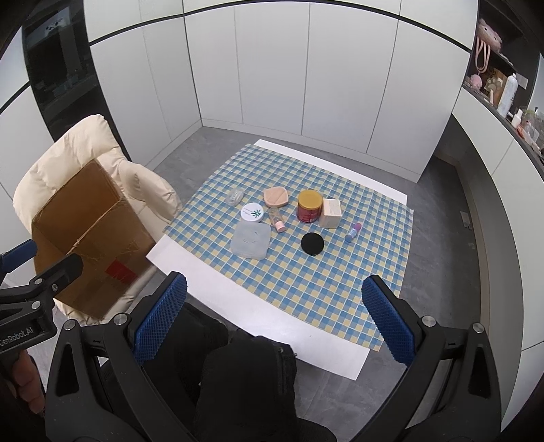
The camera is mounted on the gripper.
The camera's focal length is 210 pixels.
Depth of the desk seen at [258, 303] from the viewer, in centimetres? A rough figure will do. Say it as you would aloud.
forty centimetres

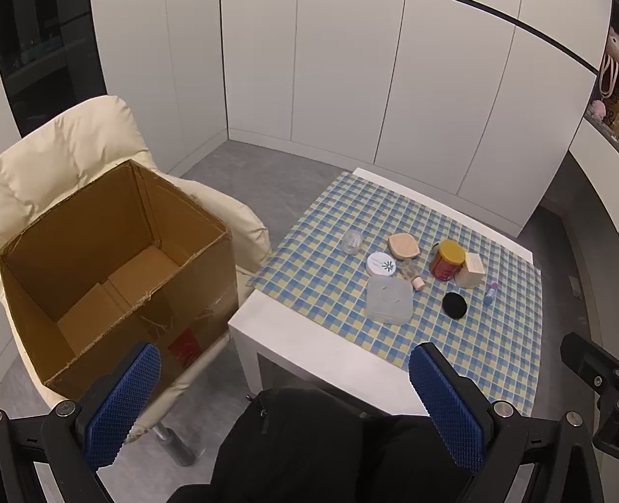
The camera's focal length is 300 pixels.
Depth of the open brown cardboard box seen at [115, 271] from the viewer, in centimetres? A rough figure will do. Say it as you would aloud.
fifty-two centimetres

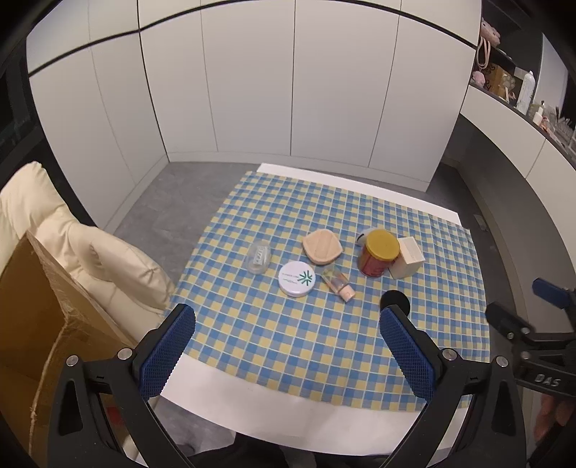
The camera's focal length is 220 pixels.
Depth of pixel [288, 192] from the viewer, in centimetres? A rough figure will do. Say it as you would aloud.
forty-seven centimetres

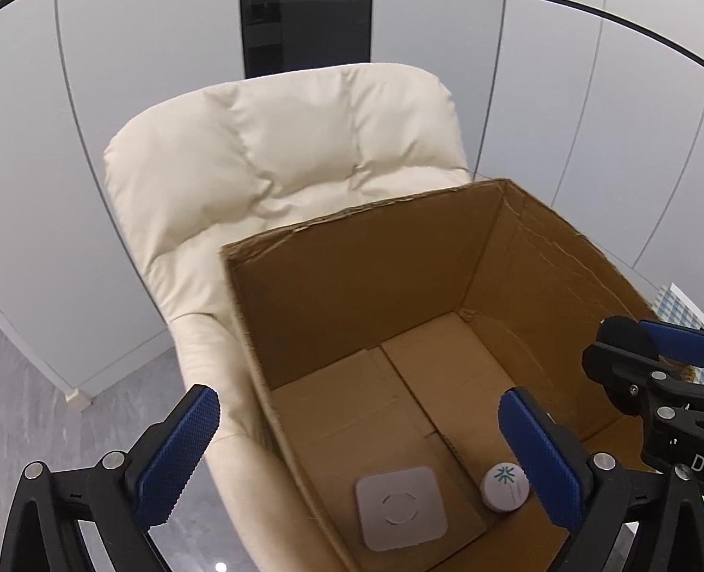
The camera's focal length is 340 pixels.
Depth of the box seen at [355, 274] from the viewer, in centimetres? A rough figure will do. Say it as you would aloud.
thirty centimetres

